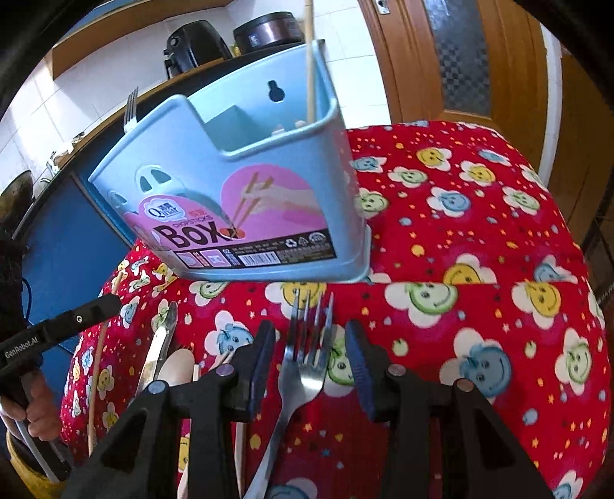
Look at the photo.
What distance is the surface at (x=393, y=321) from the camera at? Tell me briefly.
Approximately 11.1 centimetres.

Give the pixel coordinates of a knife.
(x=157, y=353)

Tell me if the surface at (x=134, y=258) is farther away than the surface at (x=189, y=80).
No

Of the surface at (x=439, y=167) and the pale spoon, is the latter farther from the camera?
No

